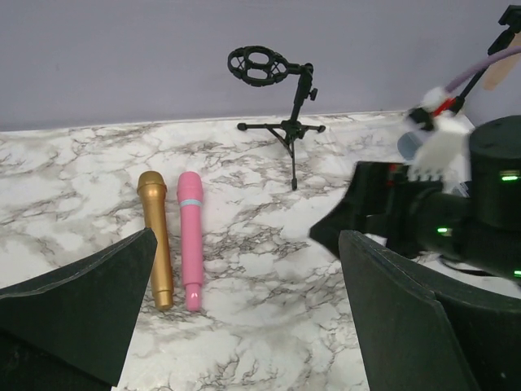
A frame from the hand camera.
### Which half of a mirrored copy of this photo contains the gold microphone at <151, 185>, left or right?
right

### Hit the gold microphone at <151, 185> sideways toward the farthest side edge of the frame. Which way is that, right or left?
right

